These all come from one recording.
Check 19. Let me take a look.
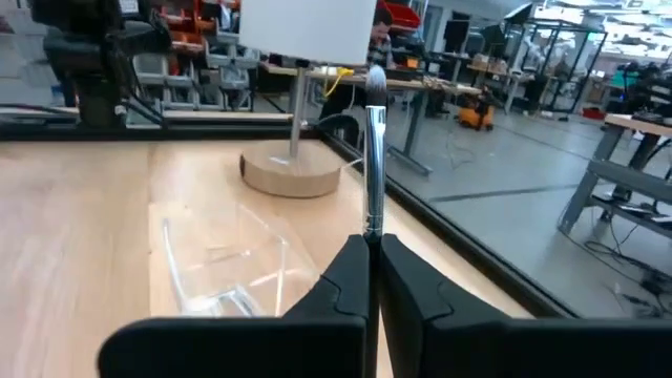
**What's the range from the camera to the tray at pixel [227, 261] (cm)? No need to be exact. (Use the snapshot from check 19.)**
31 cm

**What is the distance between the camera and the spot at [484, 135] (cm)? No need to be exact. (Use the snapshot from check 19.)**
442 cm

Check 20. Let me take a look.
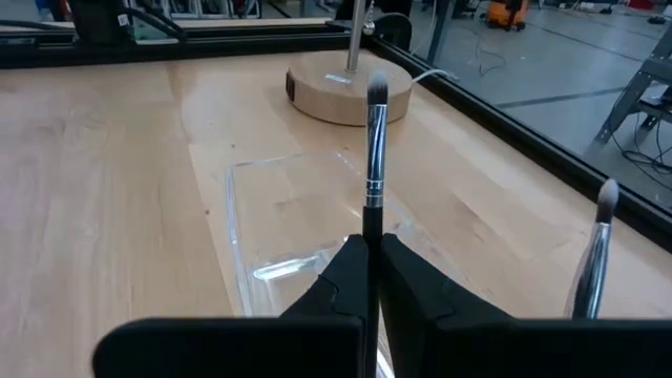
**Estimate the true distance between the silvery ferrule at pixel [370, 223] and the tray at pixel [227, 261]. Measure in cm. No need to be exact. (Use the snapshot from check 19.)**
24 cm

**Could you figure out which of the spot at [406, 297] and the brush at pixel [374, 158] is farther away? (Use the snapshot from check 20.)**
the brush at pixel [374, 158]

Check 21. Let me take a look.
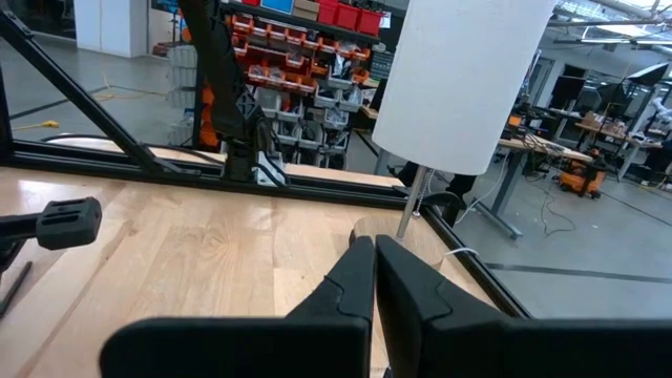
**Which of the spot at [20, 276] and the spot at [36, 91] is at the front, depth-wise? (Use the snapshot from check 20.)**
the spot at [20, 276]

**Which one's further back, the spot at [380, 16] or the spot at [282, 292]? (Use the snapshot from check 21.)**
the spot at [380, 16]

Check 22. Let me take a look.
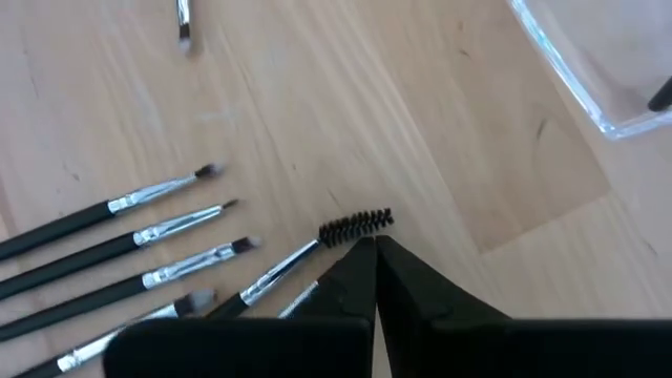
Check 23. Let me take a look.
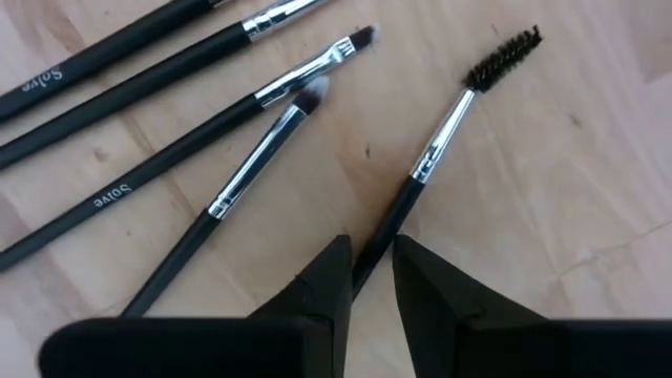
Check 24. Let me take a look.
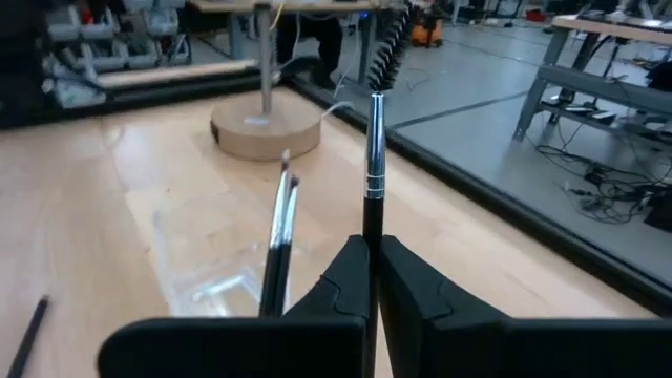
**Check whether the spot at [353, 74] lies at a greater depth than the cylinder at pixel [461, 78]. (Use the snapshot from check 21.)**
yep

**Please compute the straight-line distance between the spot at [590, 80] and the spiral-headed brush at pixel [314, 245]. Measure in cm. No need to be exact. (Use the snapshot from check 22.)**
9 cm

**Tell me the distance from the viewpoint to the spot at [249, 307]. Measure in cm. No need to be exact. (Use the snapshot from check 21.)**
37 cm

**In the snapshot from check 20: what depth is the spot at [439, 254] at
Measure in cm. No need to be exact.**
23 cm

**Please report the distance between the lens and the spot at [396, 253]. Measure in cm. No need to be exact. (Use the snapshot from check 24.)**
9 cm

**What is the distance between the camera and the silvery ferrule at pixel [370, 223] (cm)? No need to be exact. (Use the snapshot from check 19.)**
10 cm

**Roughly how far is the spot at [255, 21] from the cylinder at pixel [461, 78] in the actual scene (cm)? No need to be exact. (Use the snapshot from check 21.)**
187 cm

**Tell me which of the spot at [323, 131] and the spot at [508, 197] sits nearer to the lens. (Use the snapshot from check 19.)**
the spot at [323, 131]

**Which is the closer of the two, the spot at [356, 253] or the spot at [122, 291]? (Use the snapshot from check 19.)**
the spot at [356, 253]

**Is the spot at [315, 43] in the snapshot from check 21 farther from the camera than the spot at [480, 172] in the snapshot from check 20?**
yep

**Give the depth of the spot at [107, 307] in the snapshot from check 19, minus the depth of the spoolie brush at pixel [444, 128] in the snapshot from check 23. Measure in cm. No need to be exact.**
14 cm

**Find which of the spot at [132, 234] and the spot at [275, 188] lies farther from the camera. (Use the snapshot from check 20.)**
the spot at [275, 188]

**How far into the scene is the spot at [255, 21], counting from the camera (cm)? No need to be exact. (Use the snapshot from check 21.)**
192 cm

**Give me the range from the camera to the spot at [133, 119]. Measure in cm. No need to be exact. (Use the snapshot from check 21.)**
302 cm

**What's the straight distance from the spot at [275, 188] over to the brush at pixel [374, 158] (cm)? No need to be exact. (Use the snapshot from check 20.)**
17 cm

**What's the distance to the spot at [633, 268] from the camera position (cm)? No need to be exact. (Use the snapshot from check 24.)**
28 cm

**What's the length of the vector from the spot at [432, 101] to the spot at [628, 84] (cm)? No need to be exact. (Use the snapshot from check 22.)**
5 cm

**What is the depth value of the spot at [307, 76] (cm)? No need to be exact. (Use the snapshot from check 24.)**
63 cm

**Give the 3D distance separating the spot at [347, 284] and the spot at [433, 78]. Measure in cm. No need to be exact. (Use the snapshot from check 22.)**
6 cm

